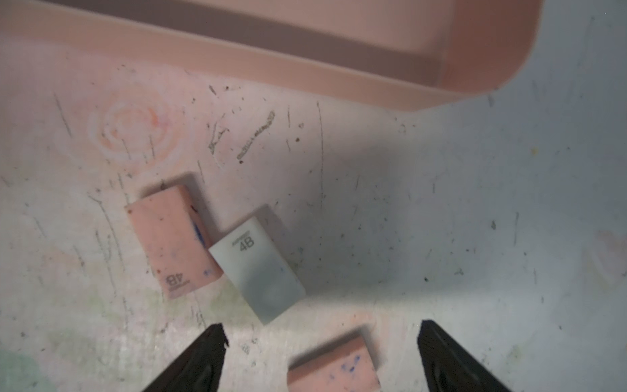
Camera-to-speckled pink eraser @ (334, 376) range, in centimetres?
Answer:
11.6
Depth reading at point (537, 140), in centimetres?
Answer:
13.3
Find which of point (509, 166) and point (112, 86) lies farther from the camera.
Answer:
point (509, 166)
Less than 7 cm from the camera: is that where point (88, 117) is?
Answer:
no
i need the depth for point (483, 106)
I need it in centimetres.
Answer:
12.8
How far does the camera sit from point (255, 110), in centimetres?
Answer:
11.4
